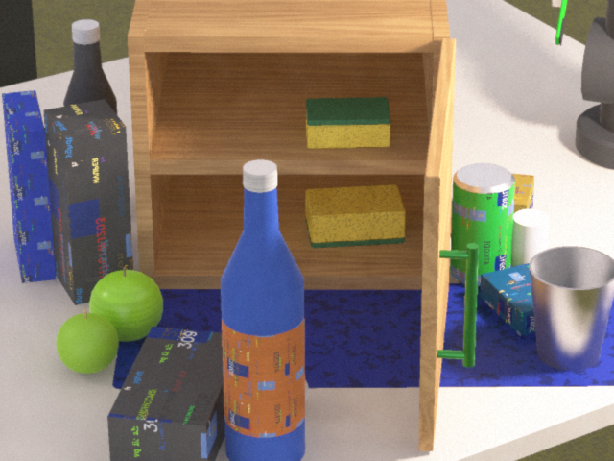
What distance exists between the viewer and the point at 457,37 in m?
2.874

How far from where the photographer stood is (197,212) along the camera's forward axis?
7.865 feet

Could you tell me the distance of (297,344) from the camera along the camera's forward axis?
1.931m

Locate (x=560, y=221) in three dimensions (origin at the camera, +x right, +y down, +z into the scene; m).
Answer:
(0.290, -0.010, 2.410)

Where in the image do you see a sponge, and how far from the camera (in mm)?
[347,123], 2210 mm

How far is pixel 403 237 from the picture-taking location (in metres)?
2.328

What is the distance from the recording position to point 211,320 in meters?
2.221

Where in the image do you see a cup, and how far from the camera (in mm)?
(571, 304), 2080 mm

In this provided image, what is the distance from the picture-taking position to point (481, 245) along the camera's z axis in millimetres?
2246

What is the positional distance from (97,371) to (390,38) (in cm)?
44.7

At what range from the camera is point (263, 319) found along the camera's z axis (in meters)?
1.897

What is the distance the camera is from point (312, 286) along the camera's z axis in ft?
7.462

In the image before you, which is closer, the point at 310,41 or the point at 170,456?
the point at 170,456

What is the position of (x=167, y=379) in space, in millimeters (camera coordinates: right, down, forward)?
(-133, 142, 2008)

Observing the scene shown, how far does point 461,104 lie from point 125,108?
428 millimetres

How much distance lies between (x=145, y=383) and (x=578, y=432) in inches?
16.91

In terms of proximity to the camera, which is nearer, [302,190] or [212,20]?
[212,20]

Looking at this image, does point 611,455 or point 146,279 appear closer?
point 146,279

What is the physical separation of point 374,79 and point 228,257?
26.8 centimetres
